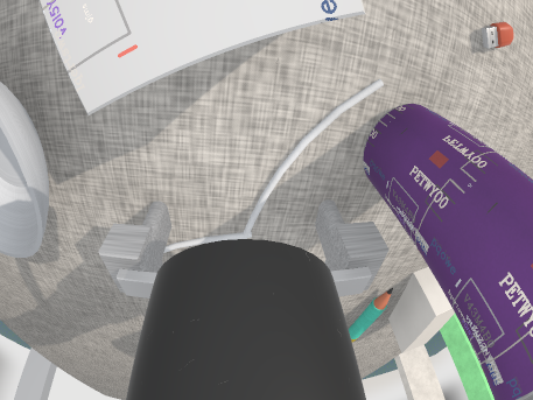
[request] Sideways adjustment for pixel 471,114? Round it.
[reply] right by 15 centimeters
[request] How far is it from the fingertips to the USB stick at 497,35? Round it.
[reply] 19 centimeters
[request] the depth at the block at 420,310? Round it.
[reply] 18 centimeters
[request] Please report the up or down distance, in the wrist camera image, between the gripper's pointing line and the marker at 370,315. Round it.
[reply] down by 13 centimeters
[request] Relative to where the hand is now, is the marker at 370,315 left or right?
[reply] right
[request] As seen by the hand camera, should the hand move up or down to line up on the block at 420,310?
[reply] down
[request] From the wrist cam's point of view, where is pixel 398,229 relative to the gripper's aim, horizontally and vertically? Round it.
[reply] right by 11 centimeters; down by 2 centimeters
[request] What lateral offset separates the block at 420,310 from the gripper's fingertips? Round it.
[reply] right by 16 centimeters
